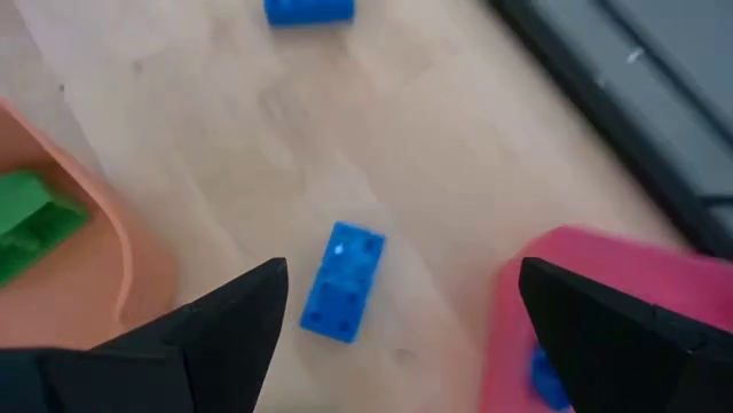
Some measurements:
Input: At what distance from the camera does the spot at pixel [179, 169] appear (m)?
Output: 0.240 metres.
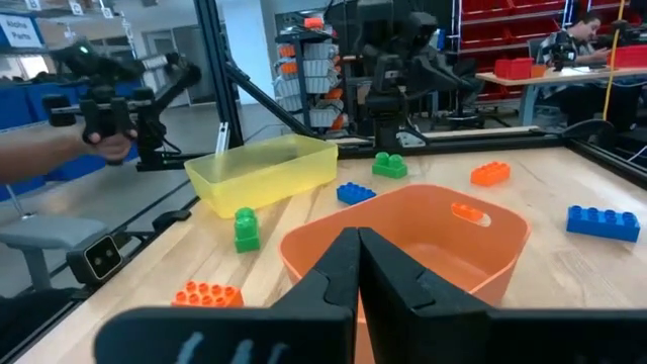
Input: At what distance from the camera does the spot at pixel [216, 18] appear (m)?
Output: 0.699 metres.
